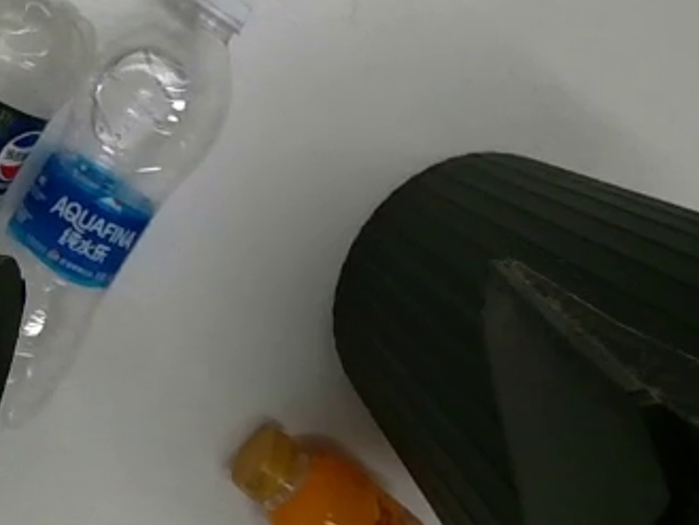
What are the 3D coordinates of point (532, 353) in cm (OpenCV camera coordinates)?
(2.6, 1.3, 12.5)

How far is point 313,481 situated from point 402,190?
173mm

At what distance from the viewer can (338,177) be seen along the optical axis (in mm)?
470

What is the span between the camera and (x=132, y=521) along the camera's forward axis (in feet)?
1.641

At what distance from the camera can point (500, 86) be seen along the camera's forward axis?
490 millimetres

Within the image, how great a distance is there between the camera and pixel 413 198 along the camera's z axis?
0.469m

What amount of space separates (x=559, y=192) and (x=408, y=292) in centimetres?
8.8

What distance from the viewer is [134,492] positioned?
1.617 feet

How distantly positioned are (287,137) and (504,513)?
0.724 ft

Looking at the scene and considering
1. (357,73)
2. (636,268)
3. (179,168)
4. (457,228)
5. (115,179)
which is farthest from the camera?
(357,73)

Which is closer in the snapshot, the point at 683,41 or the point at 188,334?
the point at 188,334

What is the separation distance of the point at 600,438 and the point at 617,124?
472 mm

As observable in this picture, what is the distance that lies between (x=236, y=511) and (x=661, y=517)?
0.473 m

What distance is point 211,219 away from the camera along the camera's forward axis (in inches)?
17.61

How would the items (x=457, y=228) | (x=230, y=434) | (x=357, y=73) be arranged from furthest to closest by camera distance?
(x=230, y=434) → (x=357, y=73) → (x=457, y=228)

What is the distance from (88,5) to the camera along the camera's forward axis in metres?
0.379

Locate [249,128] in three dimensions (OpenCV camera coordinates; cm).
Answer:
(-5.3, -7.1, 43.7)

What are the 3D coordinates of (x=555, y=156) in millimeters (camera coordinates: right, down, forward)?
(127, -67, 527)

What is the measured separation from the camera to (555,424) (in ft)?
0.378

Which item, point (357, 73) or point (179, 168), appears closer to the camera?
point (179, 168)

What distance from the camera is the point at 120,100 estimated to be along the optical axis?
1.226 feet

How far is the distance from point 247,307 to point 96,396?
9.7 cm

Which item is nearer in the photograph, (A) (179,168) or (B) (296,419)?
(A) (179,168)
